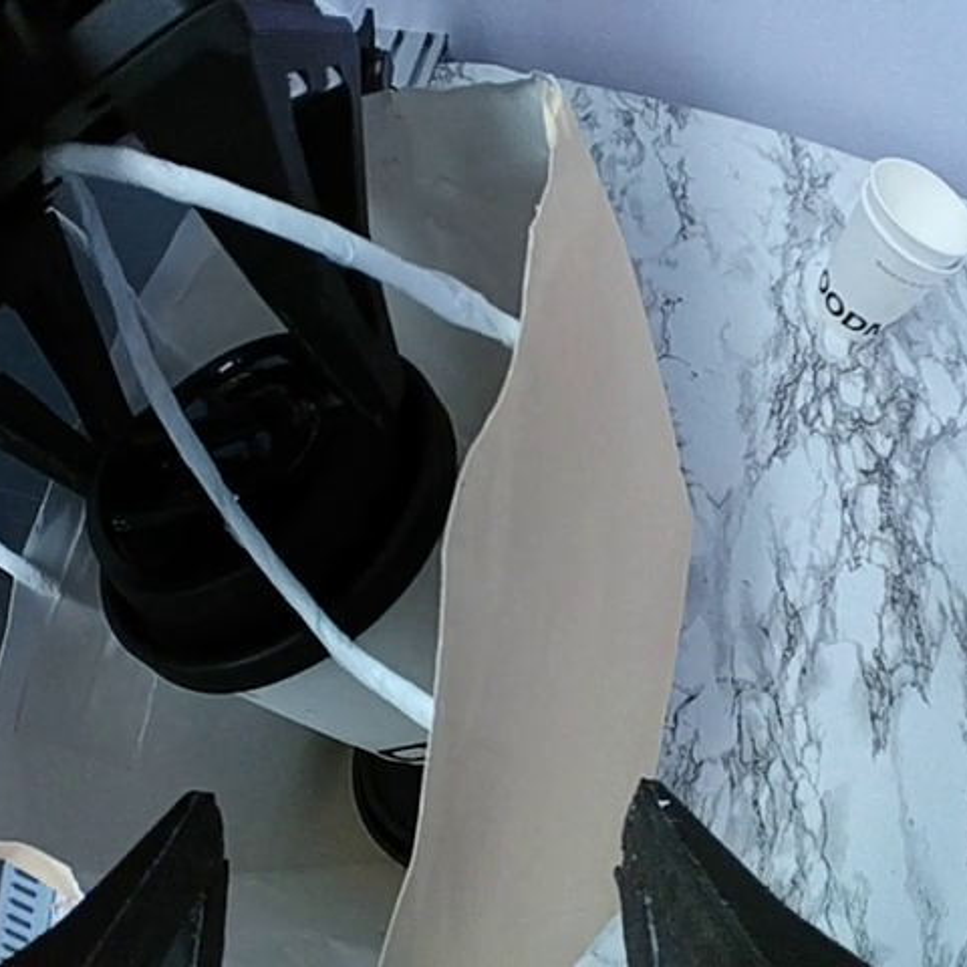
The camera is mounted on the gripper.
Input: Is the held cup at (208, 585) within 30 millimeters of the gripper's line of approach? (Y/N)
Output: N
Input: Give the along-axis distance from the fingertip plane to the held cup at (208, 585). Measure in millimeters.
Output: 35
Input: What would it take, sideways and vertically, for the arm to point at the lidless white cup at (893, 252)? Measure in millimeters.
Output: right by 306 / up by 62
